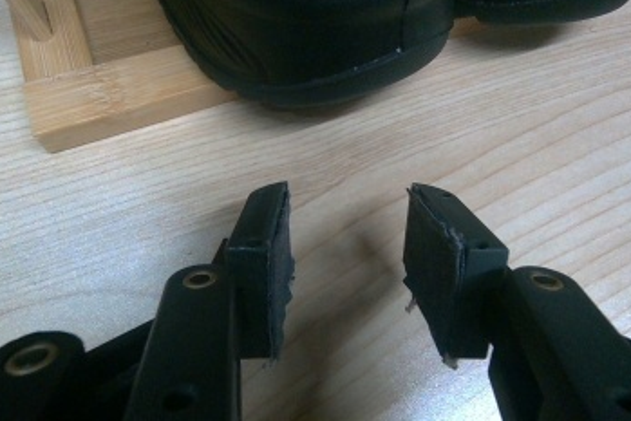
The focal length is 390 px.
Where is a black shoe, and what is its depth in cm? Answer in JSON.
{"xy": [302, 46], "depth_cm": 9.6}
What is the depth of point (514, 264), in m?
0.12
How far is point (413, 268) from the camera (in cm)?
9.3
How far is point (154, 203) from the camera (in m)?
0.12
